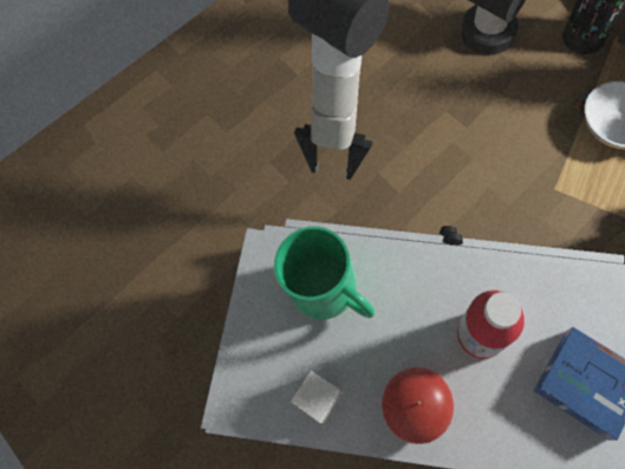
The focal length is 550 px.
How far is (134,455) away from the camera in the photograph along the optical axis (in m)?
0.818

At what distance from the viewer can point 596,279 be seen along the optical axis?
599 mm

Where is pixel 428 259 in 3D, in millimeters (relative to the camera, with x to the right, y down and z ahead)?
(137, 29, 635)

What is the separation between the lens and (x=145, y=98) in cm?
102.6

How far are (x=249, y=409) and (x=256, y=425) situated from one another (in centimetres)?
1.9

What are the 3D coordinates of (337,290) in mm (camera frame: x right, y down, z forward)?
(26, 54, 538)

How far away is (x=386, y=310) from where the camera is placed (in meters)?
0.623

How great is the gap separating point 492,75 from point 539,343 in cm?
54.9

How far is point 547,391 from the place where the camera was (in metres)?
0.543

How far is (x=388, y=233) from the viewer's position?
30.36 inches

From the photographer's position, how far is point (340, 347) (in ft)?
2.023

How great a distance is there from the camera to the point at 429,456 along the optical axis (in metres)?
0.567

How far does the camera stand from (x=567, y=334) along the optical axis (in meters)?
0.562

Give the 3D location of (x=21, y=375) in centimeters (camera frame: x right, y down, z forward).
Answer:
(-42.9, 20.7, 88.1)
